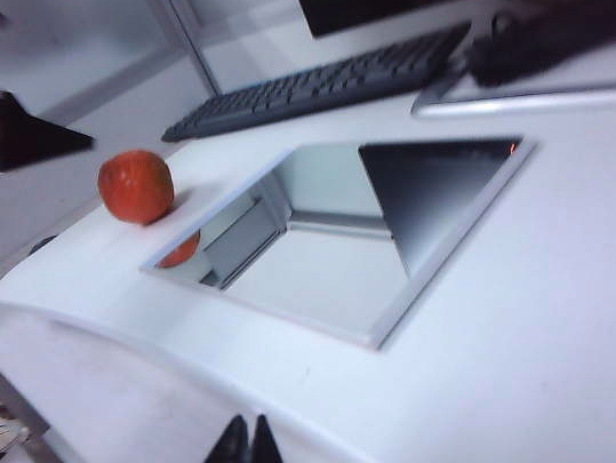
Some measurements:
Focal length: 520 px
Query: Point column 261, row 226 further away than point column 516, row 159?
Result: Yes.
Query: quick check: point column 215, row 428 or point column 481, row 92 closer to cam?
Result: Point column 215, row 428.
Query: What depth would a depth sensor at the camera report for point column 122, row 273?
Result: About 450 mm.
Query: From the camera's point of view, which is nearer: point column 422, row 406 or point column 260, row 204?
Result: Point column 422, row 406.
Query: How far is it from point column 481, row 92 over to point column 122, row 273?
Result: About 353 mm.
